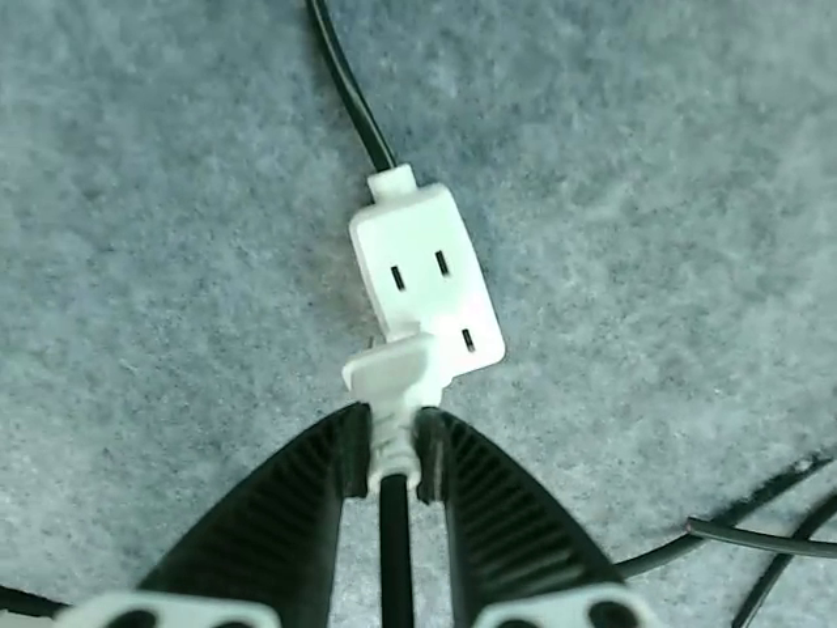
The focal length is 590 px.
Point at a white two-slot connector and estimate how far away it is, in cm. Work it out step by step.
Pixel: (413, 249)
Edges: (387, 172), (455, 375)
Apparent size = sqrt((455 - 387)^2 + (375 - 172)^2) = 214 px
Actual size ≈ 5.6 cm
Depth = focal length * actual size / apparent size = 590 * 5.6 / 214 = 15.4 cm
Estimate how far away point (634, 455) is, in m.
0.190
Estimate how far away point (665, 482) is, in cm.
19.4
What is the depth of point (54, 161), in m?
0.149
